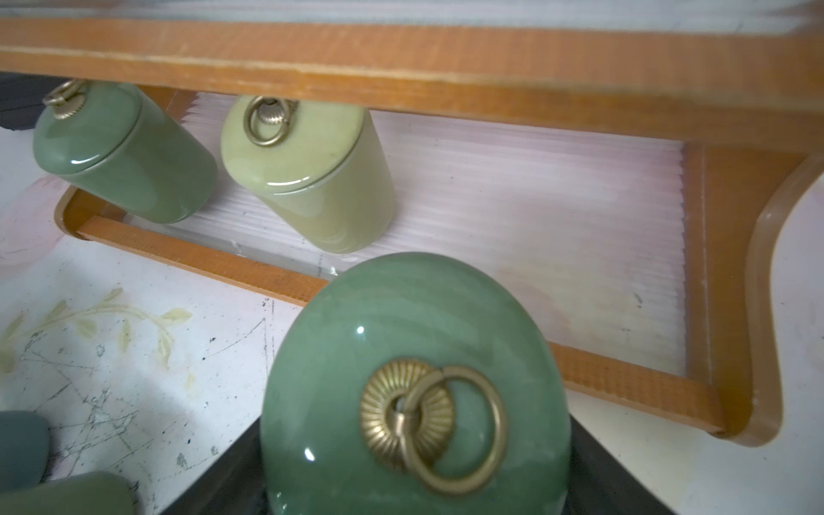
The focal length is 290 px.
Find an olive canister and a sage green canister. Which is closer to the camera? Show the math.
Olive canister: at (301, 152), depth ≈ 13.2 cm
Sage green canister: at (110, 142), depth ≈ 17.8 cm
Comparison: 13.2 < 17.8
Answer: olive canister
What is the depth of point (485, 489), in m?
0.062
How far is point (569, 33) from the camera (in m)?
0.061
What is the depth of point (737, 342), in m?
0.139
